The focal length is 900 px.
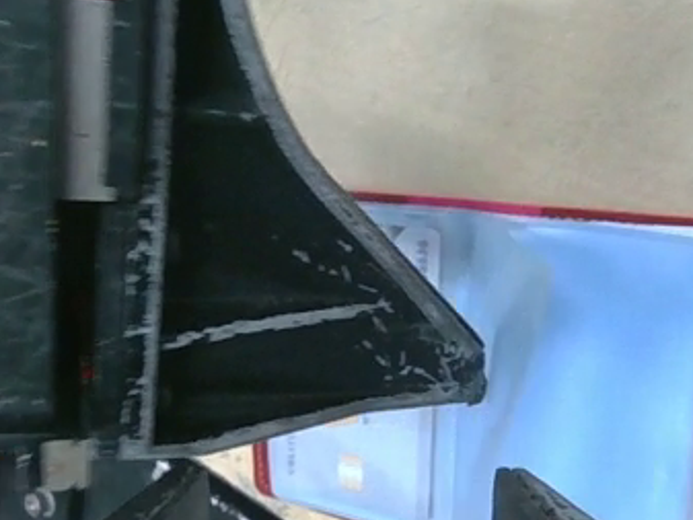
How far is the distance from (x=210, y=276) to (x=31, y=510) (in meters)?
0.259

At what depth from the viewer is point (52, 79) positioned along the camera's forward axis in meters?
0.123

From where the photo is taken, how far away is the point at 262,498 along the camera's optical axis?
1.000ft

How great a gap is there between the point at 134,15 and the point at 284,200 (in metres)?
0.048

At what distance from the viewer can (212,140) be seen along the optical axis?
0.154 meters

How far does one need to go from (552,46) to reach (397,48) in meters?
0.045

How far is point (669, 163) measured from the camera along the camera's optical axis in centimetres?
20.7

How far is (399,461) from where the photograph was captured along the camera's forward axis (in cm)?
25.2

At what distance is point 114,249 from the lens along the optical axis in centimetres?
14.3

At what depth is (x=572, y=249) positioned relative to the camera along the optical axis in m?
0.218

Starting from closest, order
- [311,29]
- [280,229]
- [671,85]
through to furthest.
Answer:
[280,229] → [671,85] → [311,29]

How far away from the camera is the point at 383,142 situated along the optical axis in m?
0.256

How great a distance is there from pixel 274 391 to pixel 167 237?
0.040m

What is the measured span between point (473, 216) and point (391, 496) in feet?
0.279

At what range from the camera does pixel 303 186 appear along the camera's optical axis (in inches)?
6.43

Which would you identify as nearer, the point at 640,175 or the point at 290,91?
the point at 640,175

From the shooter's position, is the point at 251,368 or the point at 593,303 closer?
the point at 251,368

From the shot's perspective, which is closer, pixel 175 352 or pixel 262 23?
pixel 175 352

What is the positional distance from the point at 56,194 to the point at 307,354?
66 millimetres

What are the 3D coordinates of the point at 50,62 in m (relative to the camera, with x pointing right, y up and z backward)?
(-0.039, 0.026, -0.121)

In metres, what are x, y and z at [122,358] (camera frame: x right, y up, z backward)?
(-0.037, -0.017, -0.149)

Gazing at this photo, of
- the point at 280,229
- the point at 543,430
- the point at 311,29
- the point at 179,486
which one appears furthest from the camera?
the point at 311,29

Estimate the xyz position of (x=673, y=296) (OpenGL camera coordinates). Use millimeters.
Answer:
(75, -9, -203)
